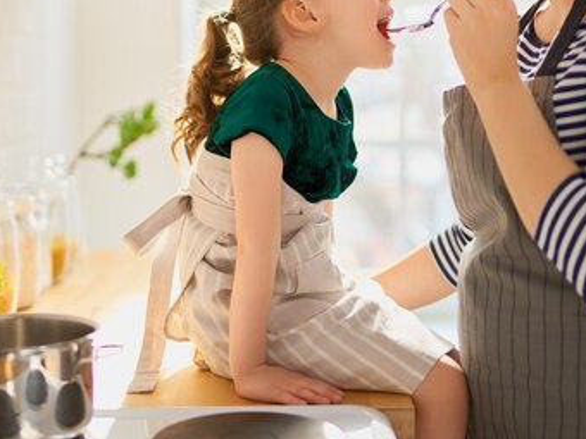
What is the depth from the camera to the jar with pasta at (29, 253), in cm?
182.0
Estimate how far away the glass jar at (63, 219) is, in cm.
207.2
